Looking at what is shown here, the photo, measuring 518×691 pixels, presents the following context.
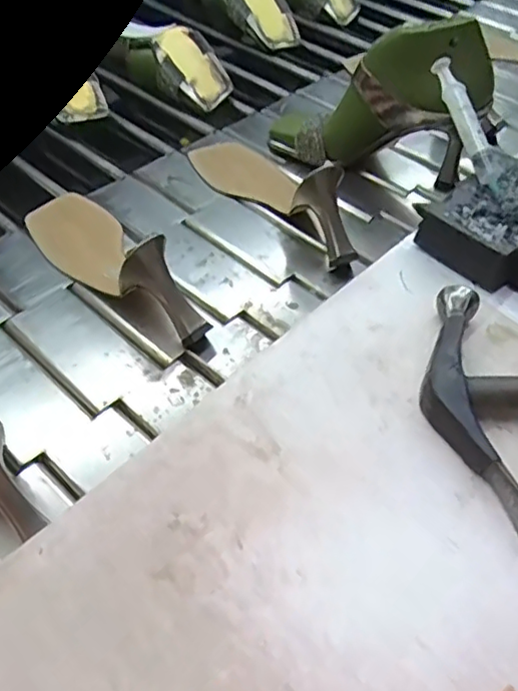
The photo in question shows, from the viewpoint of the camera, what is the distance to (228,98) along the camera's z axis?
0.75m

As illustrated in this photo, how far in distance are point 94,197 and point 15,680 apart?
0.46 m

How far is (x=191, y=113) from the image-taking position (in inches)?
28.54

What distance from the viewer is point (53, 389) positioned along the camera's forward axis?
449 mm

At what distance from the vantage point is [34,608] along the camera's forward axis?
0.29 meters

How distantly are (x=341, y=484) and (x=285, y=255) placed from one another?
276mm

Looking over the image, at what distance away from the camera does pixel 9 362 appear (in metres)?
0.47

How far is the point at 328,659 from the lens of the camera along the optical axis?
0.929 ft

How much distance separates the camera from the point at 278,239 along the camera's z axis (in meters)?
0.58

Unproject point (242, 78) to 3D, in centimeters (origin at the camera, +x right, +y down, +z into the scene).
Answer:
(-2.0, -33.8, 78.7)

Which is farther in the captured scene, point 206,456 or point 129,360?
point 129,360

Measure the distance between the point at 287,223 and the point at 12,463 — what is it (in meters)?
0.33

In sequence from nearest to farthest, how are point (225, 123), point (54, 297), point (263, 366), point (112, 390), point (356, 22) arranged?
1. point (263, 366)
2. point (112, 390)
3. point (54, 297)
4. point (225, 123)
5. point (356, 22)

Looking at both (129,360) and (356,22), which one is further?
(356,22)

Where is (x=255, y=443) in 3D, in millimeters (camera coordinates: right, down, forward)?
(-2, 57, 356)

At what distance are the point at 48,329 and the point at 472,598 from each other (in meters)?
0.36

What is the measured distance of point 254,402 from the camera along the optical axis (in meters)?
0.38

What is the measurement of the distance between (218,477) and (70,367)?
18.2 cm

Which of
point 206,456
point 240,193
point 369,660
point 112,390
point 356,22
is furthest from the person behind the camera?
point 356,22

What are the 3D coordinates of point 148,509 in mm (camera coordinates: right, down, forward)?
(-59, 88, 325)

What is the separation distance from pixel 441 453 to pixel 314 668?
0.14m

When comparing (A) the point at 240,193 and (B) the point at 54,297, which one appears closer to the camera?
(B) the point at 54,297

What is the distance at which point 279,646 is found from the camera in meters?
0.28
